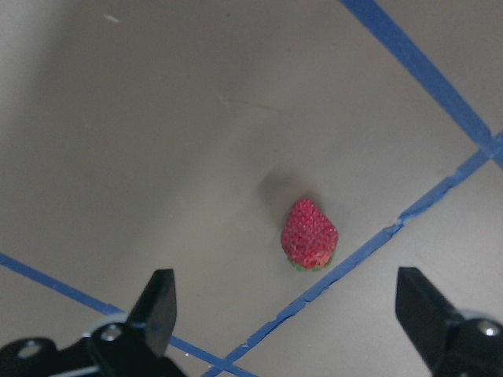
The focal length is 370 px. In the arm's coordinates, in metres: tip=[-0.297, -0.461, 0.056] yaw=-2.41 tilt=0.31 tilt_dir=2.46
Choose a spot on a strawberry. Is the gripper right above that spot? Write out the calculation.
Strawberry: at (310, 237)
Going straight down, the gripper lands at: (274, 203)
Gap right in the image ≈ 0.017 m
Gap up in the image ≈ -0.007 m
Image right, in the arm's axes = (cos(yaw), sin(yaw)) = (cos(-2.41), sin(-2.41)) = (-0.744, -0.668)
Image up, in the arm's axes = (-sin(yaw), cos(yaw)) = (0.668, -0.744)
Move = gap right · image right + gap up · image up = 0.017 · (-0.744, -0.668) + (-0.007) · (0.668, -0.744) = (-0.017, -0.006) m
Goal = tip + move = (-0.297, -0.461) + (-0.017, -0.006) = (-0.314, -0.467) m
Length of the move = √((-0.017)² + (-0.006)²) = 0.018 m
Lined up (within 0.02 m)? 0.018 < 0.02, so yes
